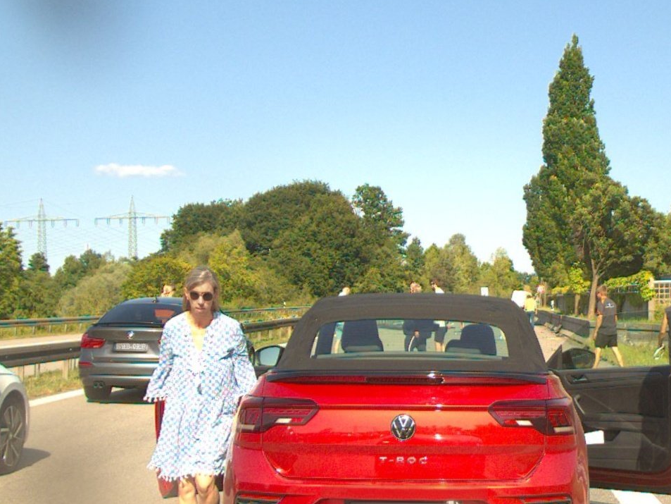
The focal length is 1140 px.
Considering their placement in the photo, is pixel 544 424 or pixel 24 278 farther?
pixel 24 278

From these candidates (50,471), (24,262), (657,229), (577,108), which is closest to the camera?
(50,471)

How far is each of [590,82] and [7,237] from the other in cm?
3662

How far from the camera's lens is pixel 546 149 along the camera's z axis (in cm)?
6236

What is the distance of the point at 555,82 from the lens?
63.0m

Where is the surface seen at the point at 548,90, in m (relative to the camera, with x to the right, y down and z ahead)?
(11.87, -8.63, 62.94)

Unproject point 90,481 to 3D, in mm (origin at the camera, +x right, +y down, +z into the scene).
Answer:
(-2042, 1837, 9839)

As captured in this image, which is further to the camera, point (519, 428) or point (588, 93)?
point (588, 93)

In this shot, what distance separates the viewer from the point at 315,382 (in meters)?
5.23

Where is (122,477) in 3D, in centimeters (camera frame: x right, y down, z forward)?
(-180, 184, 997)

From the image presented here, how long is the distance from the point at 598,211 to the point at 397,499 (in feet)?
157

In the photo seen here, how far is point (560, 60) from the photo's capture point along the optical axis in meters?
62.9

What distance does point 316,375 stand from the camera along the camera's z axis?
204 inches

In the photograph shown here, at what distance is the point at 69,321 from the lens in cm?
5845

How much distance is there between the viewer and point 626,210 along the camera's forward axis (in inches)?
1966

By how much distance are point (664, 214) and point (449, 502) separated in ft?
160

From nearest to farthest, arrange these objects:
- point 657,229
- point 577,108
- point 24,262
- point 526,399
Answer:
point 526,399
point 657,229
point 577,108
point 24,262

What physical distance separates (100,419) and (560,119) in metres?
50.2

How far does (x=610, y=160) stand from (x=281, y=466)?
2355 inches

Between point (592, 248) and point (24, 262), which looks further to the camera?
point (24, 262)

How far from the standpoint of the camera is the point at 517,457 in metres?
5.01

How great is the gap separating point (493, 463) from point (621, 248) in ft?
156

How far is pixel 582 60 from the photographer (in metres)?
62.6
